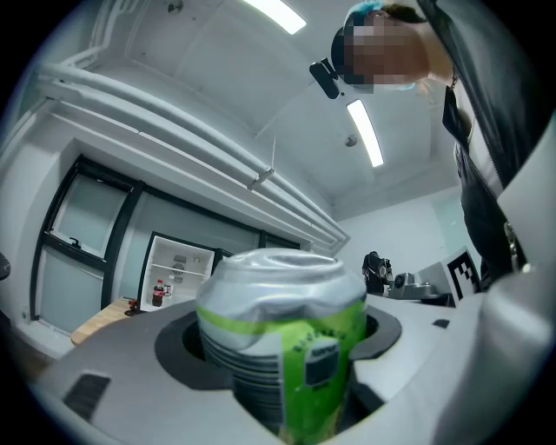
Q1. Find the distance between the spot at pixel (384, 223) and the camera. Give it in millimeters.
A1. about 2308 mm

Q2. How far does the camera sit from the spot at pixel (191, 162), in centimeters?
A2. about 107.8 cm

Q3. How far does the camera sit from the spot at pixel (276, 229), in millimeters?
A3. about 1968 mm

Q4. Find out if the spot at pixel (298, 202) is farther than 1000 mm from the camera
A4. yes

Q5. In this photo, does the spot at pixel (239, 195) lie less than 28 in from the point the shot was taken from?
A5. no

